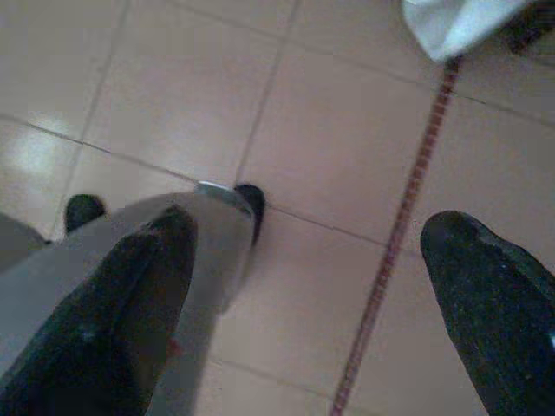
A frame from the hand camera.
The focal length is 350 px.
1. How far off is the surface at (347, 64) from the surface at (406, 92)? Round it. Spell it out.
Five inches.
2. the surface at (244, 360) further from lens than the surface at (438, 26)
Yes.
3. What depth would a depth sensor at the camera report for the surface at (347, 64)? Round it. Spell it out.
Twenty-four inches.
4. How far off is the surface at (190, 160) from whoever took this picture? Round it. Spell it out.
Twenty-five inches.
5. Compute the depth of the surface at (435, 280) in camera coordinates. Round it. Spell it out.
Four inches.
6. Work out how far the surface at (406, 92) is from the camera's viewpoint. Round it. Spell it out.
Twenty-four inches.
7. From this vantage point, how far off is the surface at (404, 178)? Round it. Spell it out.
Twenty-four inches.
